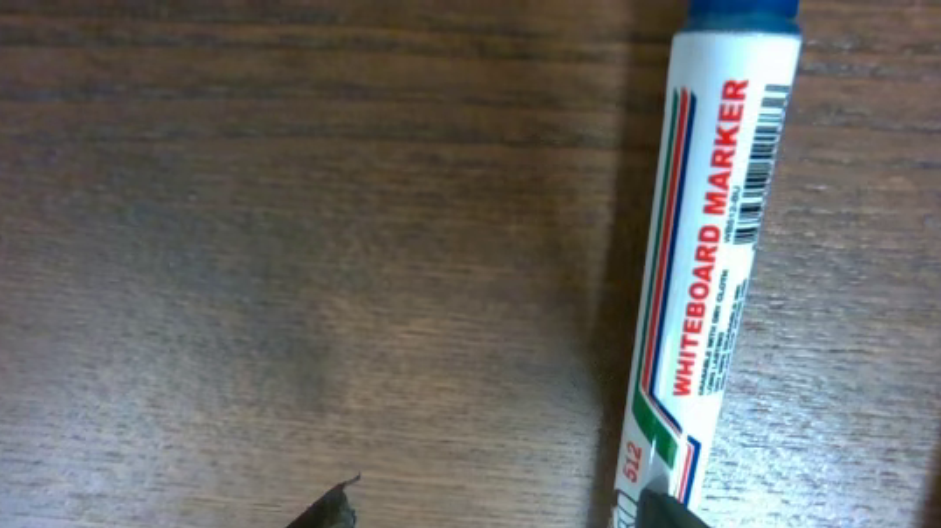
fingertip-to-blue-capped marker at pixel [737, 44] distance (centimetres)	7.9
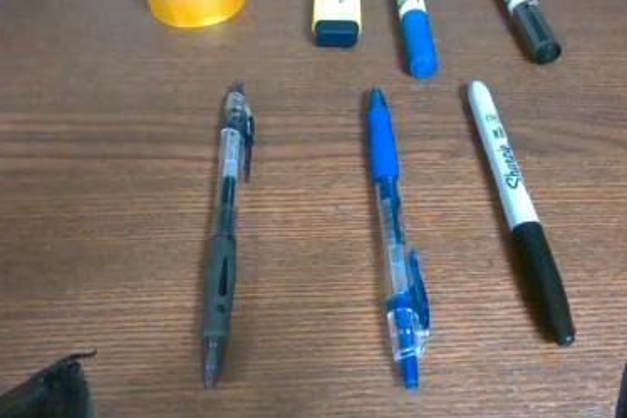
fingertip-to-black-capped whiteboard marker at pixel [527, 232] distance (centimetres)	14.7
